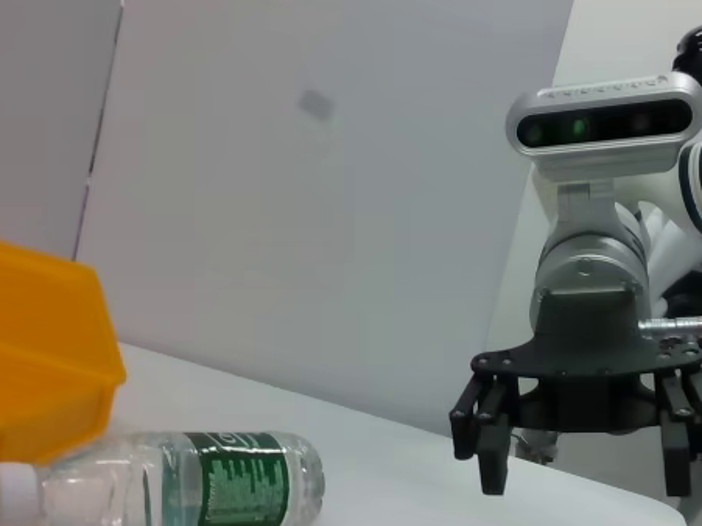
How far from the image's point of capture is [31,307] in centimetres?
59.0

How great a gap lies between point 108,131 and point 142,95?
48 millimetres

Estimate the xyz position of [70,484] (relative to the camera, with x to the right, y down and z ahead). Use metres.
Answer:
(-0.135, 0.108, 0.464)

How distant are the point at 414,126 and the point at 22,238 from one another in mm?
361

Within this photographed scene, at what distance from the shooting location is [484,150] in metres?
0.855

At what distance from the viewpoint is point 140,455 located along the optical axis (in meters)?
0.483

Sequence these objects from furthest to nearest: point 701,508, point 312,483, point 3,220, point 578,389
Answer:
1. point 701,508
2. point 3,220
3. point 312,483
4. point 578,389

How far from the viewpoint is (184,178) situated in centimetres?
90.5

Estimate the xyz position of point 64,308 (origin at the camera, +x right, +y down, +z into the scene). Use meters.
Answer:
(-0.174, 0.028, 0.586)

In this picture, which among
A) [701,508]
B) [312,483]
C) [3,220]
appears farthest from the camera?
[701,508]

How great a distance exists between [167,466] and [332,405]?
0.381 m

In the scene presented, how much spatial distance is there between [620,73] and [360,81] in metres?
1.791

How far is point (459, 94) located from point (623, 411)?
17.71 inches

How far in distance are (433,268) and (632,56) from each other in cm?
182.2

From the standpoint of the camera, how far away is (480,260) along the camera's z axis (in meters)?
0.861

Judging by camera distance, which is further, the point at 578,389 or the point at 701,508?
the point at 701,508

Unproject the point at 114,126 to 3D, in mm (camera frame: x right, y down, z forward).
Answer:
(-223, -129, 914)

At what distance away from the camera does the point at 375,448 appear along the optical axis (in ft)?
2.488

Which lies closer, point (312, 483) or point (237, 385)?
point (312, 483)

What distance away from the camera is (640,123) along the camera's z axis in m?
0.434

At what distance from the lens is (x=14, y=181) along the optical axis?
81.7cm

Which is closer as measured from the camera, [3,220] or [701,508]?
[3,220]

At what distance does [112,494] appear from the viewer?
471 mm
